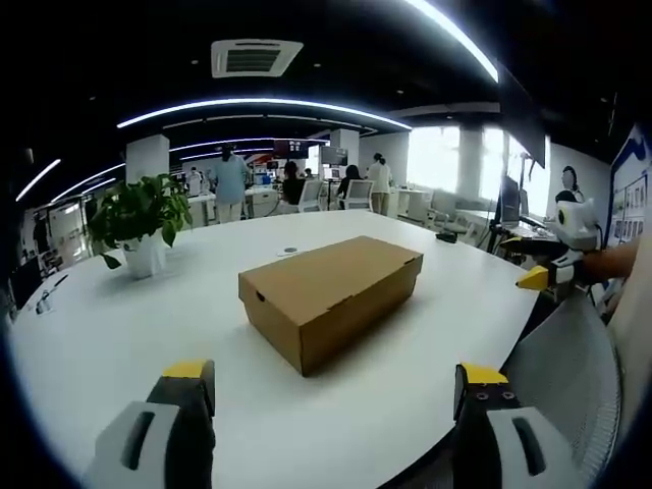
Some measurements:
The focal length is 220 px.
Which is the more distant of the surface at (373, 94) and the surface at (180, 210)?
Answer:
surface at (373, 94)
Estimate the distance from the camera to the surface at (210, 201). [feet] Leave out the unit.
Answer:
9.2
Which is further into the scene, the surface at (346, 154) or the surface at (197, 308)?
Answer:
surface at (346, 154)
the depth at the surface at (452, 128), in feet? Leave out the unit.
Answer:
11.6
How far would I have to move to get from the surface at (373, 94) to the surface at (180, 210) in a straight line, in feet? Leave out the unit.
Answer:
14.4
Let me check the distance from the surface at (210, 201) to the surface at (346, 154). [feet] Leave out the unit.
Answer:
8.4
